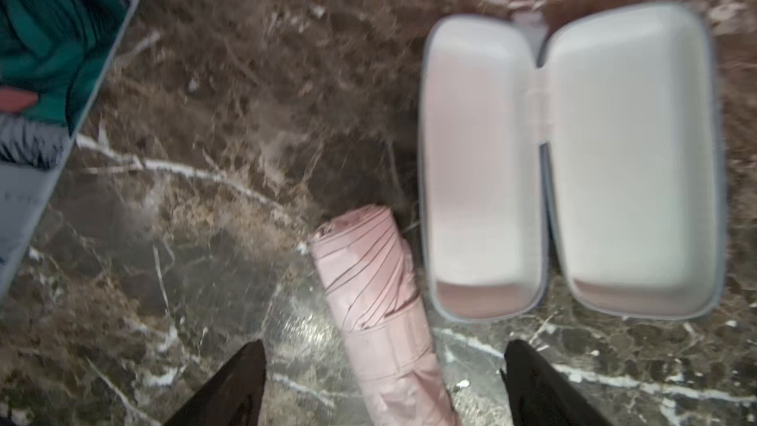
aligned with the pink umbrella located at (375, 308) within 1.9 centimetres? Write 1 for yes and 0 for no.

0

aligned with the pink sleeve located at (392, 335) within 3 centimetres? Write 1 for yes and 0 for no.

0

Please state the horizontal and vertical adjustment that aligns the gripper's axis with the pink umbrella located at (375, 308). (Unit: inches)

It's 0.1 inches left and 1.8 inches down.

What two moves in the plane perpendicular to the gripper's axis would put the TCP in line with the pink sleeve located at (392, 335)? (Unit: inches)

Go 0.3 inches right and 2.2 inches down.

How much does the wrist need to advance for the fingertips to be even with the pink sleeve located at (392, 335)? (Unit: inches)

The pink sleeve located at (392, 335): 2.0 inches.

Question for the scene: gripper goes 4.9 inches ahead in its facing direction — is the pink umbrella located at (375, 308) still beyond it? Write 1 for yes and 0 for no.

0

